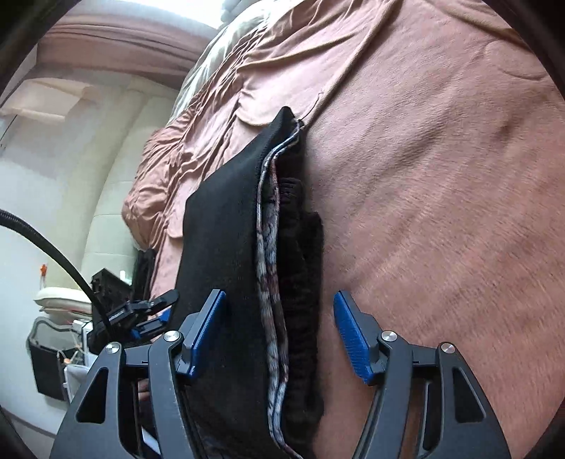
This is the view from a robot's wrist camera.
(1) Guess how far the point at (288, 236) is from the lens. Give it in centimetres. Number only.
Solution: 12
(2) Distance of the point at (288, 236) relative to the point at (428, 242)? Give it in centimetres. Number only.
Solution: 8
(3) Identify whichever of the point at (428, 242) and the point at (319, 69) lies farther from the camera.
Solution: point at (319, 69)
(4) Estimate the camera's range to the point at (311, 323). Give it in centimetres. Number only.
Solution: 12
